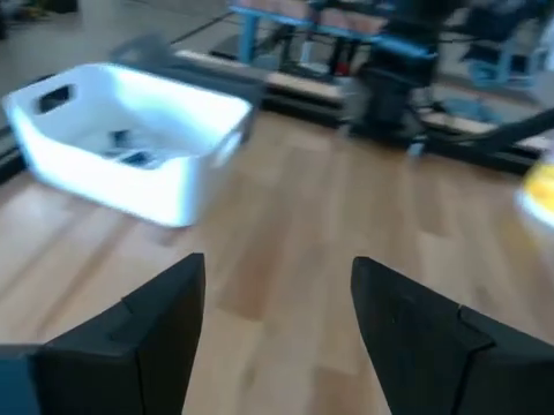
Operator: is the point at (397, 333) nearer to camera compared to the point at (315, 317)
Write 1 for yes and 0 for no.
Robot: 1
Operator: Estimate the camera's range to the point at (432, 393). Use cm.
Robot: 7.2
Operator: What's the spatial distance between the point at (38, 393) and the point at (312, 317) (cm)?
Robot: 27.3
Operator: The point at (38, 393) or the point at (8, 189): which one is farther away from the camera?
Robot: point at (8, 189)
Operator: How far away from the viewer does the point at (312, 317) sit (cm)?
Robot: 29.3
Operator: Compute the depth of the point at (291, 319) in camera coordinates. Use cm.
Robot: 28.7
